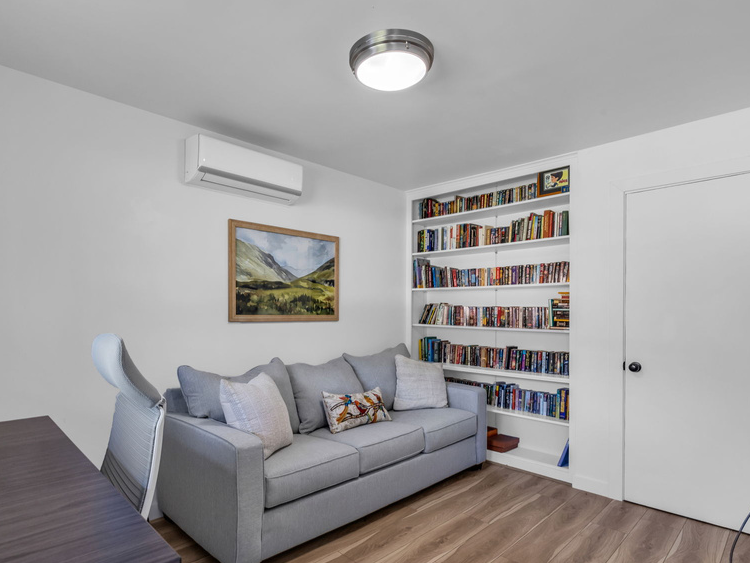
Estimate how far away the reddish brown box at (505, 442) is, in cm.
379.1
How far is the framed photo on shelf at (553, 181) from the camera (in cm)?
343.6
